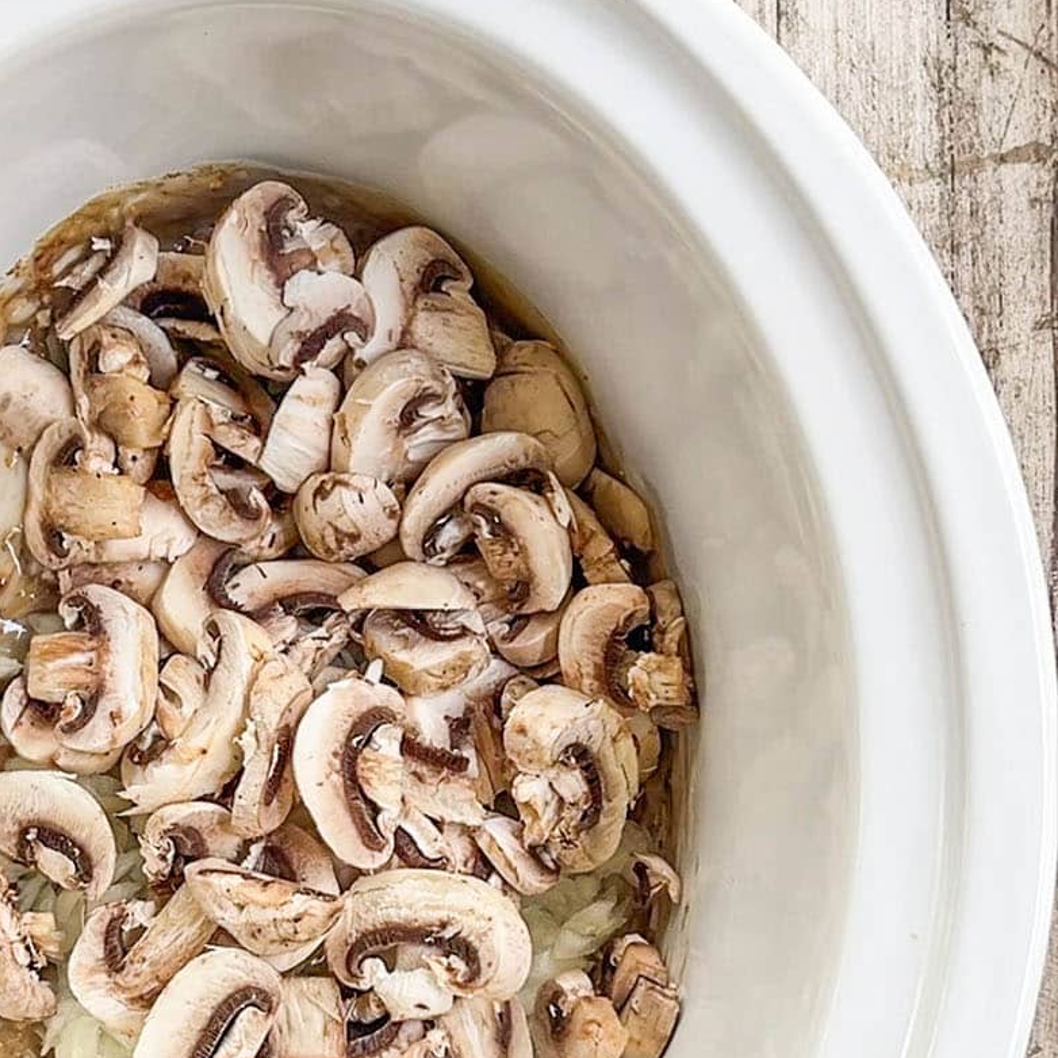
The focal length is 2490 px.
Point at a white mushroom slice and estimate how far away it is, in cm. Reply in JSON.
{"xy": [428, 939], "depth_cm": 51.2}
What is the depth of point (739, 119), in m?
0.460
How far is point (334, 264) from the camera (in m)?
0.531
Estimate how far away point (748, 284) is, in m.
0.465
